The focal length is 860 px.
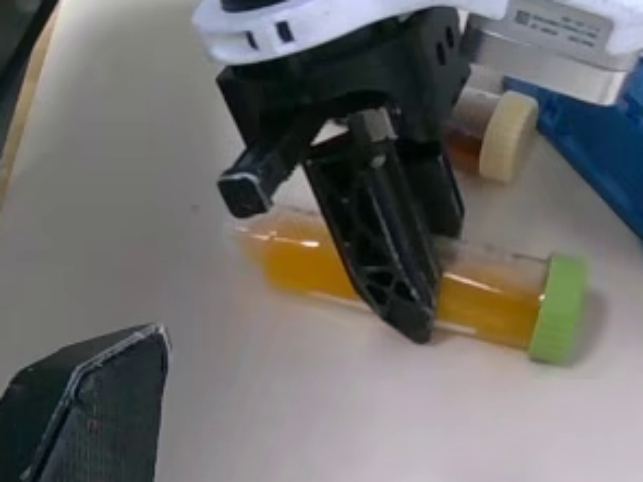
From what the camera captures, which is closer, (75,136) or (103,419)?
(103,419)

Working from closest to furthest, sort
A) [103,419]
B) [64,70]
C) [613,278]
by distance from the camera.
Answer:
[103,419] → [613,278] → [64,70]

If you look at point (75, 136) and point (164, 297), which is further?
point (75, 136)

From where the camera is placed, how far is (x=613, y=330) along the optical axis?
0.917ft

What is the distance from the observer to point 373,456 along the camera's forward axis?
235 millimetres

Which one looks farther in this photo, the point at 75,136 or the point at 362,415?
the point at 75,136

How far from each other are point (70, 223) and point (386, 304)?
117 millimetres

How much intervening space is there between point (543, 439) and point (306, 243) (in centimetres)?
9.7

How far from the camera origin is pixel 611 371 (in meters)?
0.264

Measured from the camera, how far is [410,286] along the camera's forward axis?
0.255m

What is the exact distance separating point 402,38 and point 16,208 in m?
0.164

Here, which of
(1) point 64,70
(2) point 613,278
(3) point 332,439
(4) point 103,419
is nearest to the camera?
(4) point 103,419

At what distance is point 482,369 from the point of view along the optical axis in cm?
26.2

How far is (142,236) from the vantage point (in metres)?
0.300

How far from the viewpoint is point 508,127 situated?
0.325 m

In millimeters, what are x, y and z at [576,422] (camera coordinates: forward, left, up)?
(248, -76, -53)

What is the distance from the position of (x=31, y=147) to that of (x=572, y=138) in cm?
21.0

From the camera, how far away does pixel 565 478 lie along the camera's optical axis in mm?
233

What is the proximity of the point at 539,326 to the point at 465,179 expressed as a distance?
0.098m

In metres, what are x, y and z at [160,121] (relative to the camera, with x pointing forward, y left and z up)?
(0.353, 0.064, 0.047)

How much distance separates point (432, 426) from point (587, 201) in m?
0.132

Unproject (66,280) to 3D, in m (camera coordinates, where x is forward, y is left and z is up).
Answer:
(0.283, 0.082, -0.013)

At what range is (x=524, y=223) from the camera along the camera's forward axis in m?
0.319
